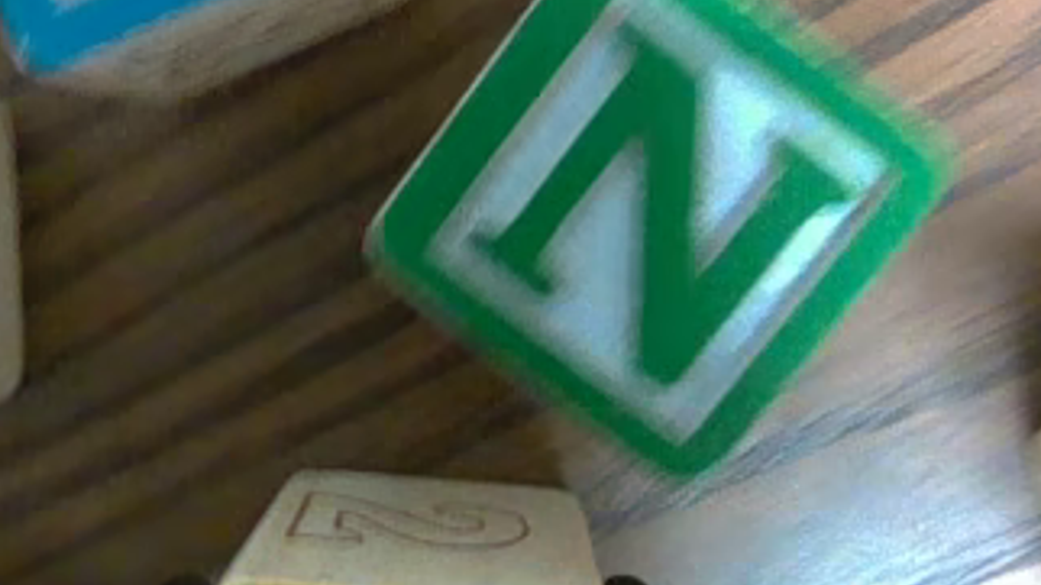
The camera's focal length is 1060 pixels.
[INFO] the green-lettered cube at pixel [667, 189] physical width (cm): 2.9
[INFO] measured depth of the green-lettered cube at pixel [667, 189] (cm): 7.1
